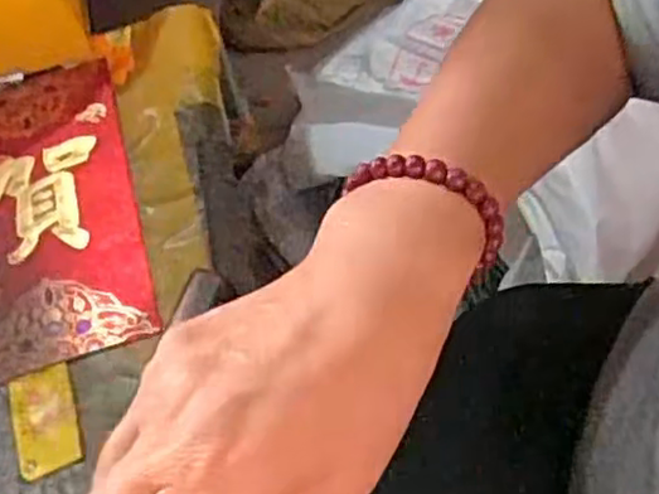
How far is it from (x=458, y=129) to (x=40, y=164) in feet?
0.67

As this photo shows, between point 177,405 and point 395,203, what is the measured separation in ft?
0.33

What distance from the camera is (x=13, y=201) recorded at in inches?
15.44

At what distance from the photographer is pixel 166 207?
0.38 metres

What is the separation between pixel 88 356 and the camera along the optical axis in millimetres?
350

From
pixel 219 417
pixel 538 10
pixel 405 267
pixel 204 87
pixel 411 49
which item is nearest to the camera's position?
pixel 219 417

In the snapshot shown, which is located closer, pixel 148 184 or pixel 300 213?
pixel 148 184

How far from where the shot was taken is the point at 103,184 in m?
0.40

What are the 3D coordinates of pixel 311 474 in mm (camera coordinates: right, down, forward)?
(-5, 71, 254)

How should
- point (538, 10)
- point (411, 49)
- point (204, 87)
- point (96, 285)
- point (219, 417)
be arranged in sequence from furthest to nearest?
1. point (411, 49)
2. point (204, 87)
3. point (96, 285)
4. point (538, 10)
5. point (219, 417)

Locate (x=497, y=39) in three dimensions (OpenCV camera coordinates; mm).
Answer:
(68, -84, 327)

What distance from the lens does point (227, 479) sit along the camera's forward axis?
240mm

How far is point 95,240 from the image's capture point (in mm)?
378

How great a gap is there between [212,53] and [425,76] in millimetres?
657

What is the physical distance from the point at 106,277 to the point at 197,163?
0.07 meters

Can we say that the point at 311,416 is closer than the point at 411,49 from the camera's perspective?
Yes

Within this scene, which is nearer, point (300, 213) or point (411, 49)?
point (300, 213)

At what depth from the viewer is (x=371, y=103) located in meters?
0.95

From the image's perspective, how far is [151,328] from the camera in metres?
0.35

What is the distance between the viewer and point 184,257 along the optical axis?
0.36 meters

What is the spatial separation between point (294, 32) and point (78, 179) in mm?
866

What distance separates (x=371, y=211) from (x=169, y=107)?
166mm

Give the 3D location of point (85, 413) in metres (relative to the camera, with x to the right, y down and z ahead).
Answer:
(-0.099, 0.068, 0.337)
